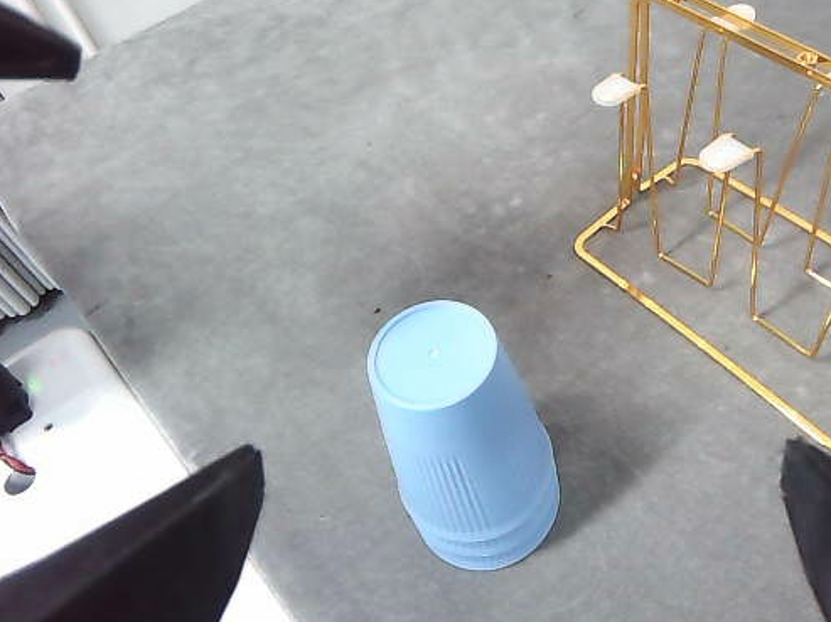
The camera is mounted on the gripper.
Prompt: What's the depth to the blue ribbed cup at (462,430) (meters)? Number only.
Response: 0.329

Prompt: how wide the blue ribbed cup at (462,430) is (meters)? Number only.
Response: 0.070

